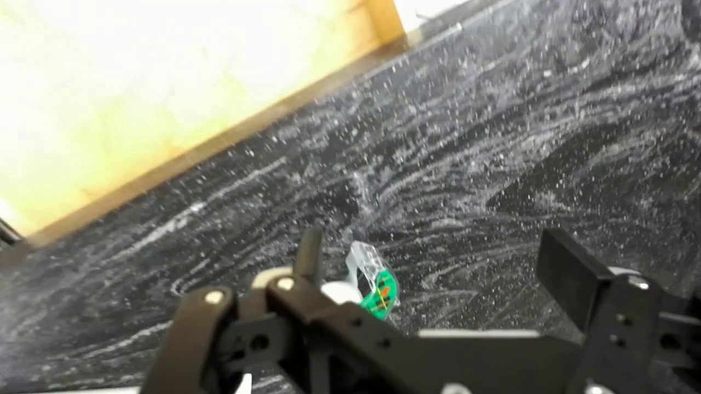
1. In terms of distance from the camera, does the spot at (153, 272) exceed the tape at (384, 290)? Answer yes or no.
No
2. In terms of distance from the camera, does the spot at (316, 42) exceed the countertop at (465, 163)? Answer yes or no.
Yes
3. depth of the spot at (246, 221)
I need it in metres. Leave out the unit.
0.276
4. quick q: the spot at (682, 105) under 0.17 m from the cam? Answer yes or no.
No
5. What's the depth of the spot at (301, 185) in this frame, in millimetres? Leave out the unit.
275
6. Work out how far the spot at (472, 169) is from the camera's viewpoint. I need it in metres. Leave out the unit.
0.306
